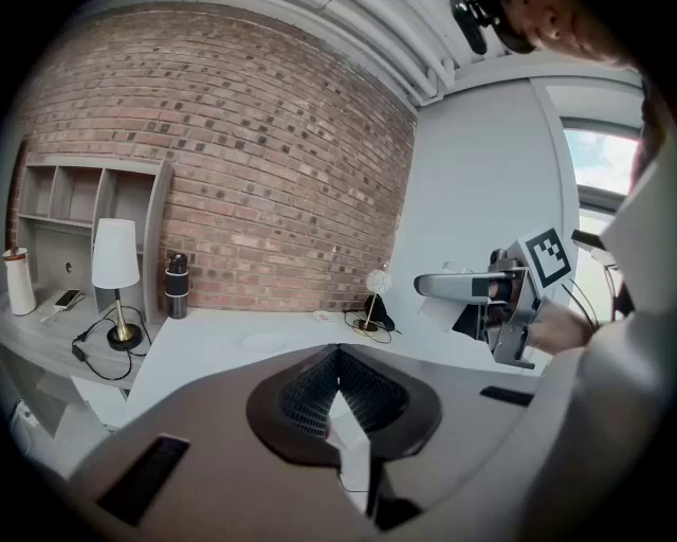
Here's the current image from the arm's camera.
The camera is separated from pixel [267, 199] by 67 cm.
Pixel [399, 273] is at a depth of 117 cm.
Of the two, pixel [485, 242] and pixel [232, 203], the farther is pixel [485, 242].
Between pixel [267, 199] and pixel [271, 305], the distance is 53 cm.
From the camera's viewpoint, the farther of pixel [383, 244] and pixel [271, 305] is pixel [383, 244].
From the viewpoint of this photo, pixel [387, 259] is 121 cm away.
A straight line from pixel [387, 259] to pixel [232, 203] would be 108 cm long.
